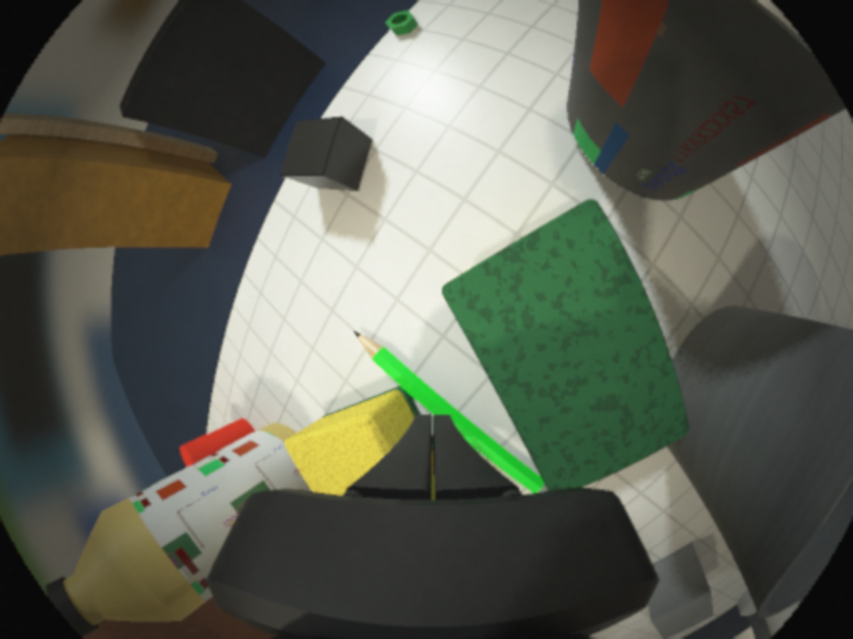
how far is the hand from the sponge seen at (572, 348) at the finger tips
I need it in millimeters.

~57 mm

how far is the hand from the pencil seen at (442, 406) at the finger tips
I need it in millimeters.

~23 mm

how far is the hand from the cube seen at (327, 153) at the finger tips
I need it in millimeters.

~119 mm

